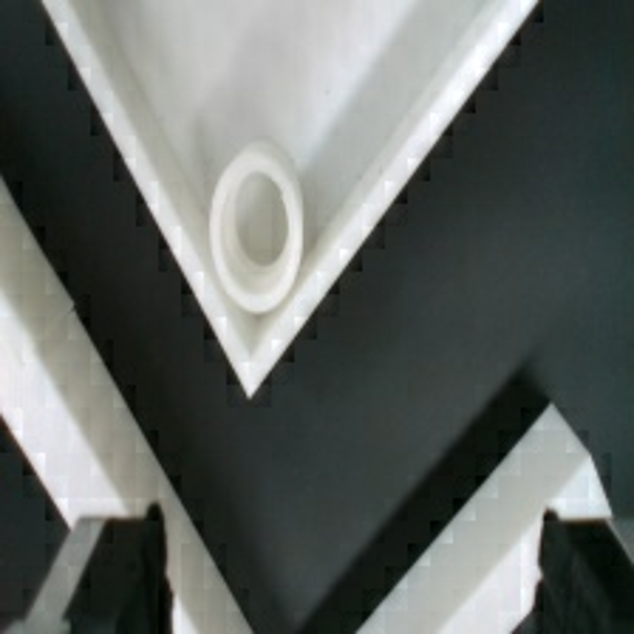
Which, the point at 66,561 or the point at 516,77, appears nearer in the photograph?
the point at 66,561

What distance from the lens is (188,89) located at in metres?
0.174

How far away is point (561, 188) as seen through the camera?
18.9 cm

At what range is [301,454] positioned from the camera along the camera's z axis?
20.3 cm

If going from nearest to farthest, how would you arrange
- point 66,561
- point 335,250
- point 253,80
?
point 66,561, point 335,250, point 253,80

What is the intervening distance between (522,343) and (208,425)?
5.53 inches

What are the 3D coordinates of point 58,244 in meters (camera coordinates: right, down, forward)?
(-0.107, -0.015, 0.182)

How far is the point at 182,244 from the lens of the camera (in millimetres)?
154

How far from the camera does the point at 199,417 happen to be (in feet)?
0.647

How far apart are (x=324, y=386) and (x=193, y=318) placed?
0.058 m

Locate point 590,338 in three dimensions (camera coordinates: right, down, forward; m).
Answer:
(0.120, 0.007, 0.200)

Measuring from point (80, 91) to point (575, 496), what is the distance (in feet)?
0.717

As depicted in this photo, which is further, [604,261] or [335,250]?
[604,261]

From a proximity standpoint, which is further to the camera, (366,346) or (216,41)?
(366,346)

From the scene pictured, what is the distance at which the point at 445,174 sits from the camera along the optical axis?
18.5 cm

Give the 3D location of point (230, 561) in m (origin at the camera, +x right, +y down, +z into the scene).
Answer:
(-0.042, 0.066, 0.210)

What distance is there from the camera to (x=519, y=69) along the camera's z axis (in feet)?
0.591

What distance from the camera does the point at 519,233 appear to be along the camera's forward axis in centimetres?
19.0

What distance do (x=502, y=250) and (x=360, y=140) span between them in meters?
0.066

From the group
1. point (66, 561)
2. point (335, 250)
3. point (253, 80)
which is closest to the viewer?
point (66, 561)

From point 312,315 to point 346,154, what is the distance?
0.134ft

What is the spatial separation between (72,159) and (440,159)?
5.79 inches

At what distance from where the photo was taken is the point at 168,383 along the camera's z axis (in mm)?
194
